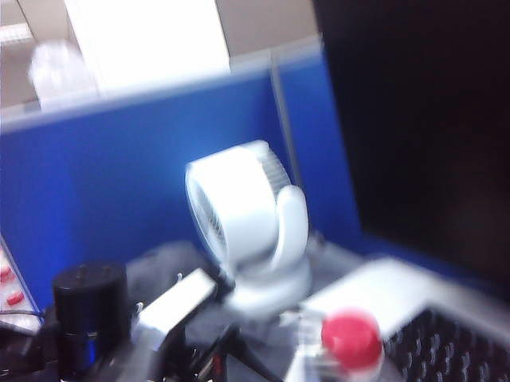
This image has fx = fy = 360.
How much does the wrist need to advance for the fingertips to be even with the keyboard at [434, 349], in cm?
About 19 cm along the axis.
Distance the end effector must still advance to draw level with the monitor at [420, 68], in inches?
That'd be 10 in.
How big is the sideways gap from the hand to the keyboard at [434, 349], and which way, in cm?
Best guess: 20 cm right.
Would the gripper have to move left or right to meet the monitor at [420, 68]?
Right, that's it.
